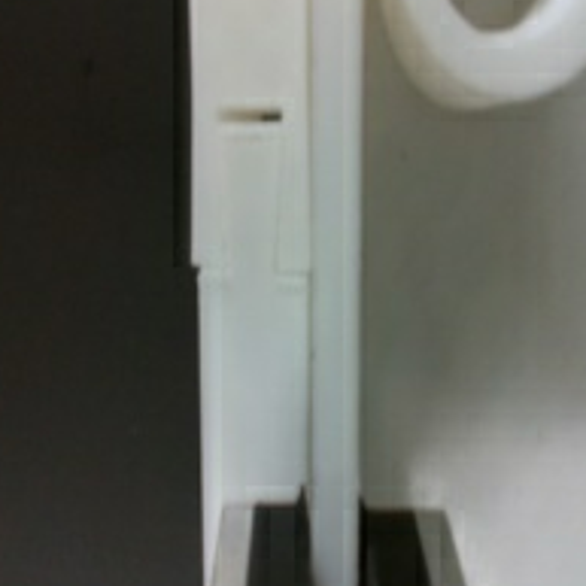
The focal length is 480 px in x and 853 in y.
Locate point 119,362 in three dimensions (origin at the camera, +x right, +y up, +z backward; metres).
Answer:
(-0.044, -0.010, -0.124)

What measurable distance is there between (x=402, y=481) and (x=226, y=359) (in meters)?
0.03

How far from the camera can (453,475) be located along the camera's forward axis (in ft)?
0.27

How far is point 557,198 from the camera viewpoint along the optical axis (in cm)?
7.6

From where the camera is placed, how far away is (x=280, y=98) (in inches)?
3.29

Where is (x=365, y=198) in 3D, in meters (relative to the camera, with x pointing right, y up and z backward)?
(0.012, 0.009, -0.081)

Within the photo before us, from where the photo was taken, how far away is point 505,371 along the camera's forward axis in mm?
80

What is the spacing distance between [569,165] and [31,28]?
120 millimetres

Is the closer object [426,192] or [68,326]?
[426,192]

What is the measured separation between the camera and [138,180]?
0.386ft

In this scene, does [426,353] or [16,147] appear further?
[16,147]

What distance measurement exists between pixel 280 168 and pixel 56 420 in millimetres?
83

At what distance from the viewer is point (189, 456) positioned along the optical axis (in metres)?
0.12

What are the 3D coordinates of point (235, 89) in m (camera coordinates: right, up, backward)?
(-0.010, 0.020, -0.085)

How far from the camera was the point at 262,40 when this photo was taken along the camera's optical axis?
3.27 inches

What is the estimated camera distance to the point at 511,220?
0.08 metres

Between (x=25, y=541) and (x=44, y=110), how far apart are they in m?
0.07

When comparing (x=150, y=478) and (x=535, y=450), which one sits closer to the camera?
(x=535, y=450)

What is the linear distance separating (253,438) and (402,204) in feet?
0.11

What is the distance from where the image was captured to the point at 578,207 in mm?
76
